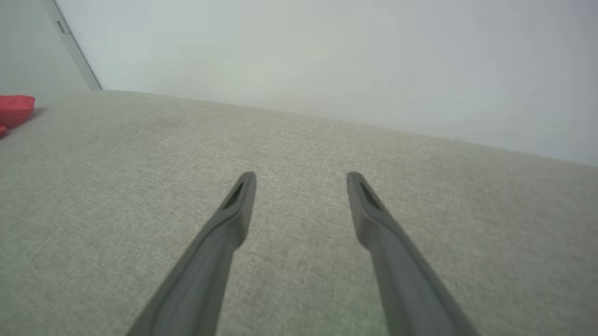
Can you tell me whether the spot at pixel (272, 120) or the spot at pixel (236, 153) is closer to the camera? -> The spot at pixel (236, 153)
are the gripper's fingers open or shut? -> open, with a gap between
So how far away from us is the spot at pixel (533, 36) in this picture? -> Approximately 11.2 inches
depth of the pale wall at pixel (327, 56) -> Approximately 16.2 inches
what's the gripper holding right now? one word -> nothing
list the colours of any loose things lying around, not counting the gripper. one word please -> red
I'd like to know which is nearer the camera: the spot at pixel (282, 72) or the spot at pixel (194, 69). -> The spot at pixel (282, 72)
